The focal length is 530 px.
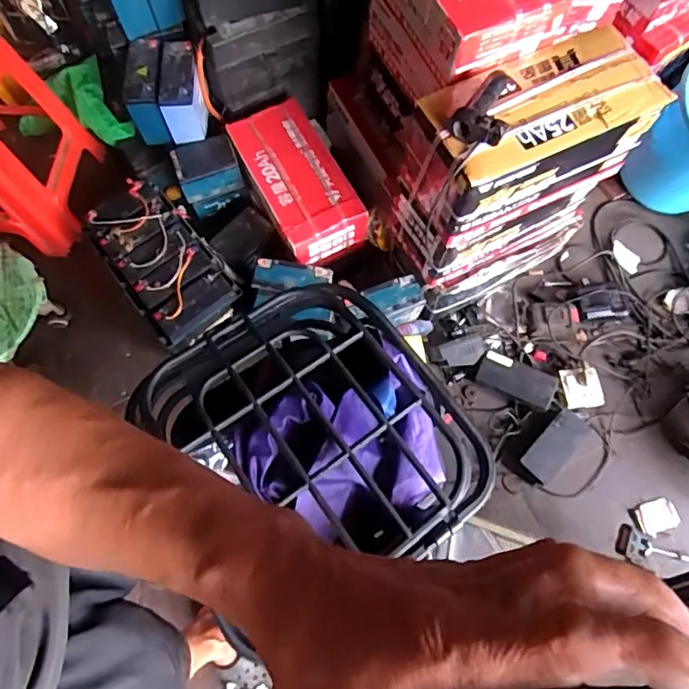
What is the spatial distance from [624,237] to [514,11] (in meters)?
0.761

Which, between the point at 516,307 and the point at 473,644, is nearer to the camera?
the point at 473,644

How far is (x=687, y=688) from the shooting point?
0.166 meters

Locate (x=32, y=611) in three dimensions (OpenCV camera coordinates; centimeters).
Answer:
(-24.6, 20.6, 42.9)

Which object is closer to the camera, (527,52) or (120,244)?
(527,52)

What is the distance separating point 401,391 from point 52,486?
42.1 centimetres

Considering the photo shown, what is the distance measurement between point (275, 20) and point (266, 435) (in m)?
1.007

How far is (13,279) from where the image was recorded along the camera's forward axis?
3.836 ft

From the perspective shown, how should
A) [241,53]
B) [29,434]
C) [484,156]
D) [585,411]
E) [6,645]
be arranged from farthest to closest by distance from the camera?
[585,411] > [241,53] > [484,156] > [6,645] > [29,434]

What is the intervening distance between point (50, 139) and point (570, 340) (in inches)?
58.11

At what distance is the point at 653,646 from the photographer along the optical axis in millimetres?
169

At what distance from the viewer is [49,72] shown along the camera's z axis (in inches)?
51.92

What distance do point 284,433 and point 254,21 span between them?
38.64 inches

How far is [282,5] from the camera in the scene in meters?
1.101

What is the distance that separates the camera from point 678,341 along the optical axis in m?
1.309

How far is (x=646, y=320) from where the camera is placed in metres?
1.316

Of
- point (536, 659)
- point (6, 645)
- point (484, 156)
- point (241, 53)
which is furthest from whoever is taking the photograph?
point (241, 53)

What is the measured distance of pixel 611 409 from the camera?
1.253 m

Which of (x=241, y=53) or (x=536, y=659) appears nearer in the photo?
(x=536, y=659)

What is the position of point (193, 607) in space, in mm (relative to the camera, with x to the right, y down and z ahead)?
(-328, 556, 1186)

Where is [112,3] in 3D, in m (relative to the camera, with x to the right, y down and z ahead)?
(-0.513, -0.757, 1.085)

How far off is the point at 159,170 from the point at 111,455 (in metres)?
1.250

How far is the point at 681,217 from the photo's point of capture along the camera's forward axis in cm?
141.1
